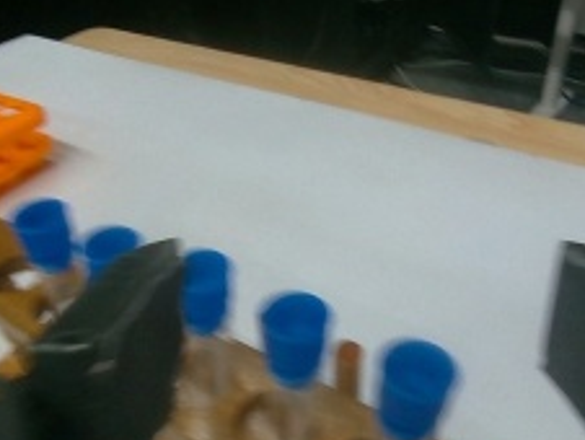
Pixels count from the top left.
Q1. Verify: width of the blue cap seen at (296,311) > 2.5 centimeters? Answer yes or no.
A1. no

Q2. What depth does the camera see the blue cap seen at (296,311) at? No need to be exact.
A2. 13 centimeters

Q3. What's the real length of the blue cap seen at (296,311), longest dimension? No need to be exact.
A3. 2 centimeters

